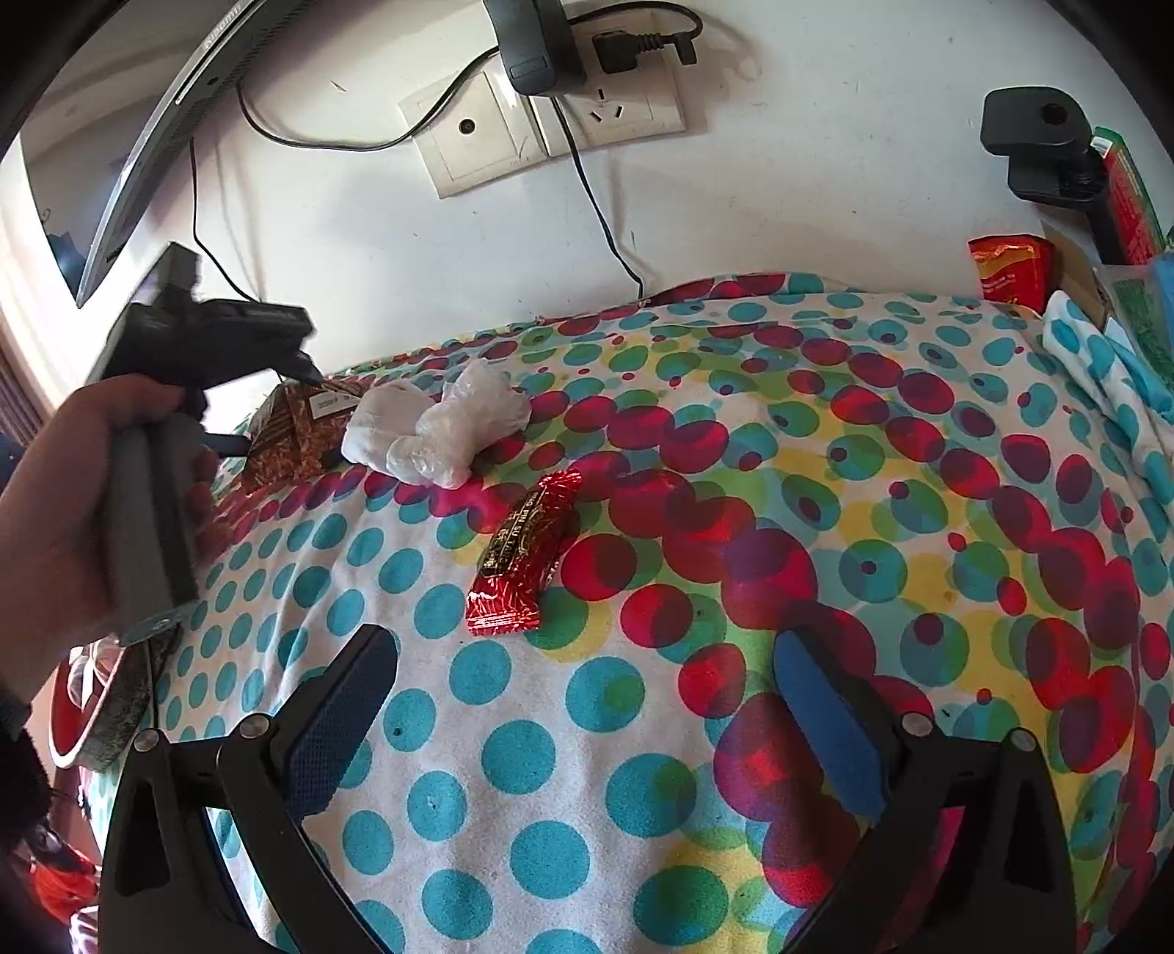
Tell me the distance from the camera to the red candy bar. Give it in centimeters. Write numbers in words.
Fifteen centimetres
Estimate depth: the crumpled white wrapper. Give it in centimeters. Write numbers in words.
Nineteen centimetres
Judging from the image, how far is the crumpled white wrapper seen at (440, 434) from the red candy bar seen at (516, 561)? Give it in centimeters. Write numbers in words.
Eight centimetres
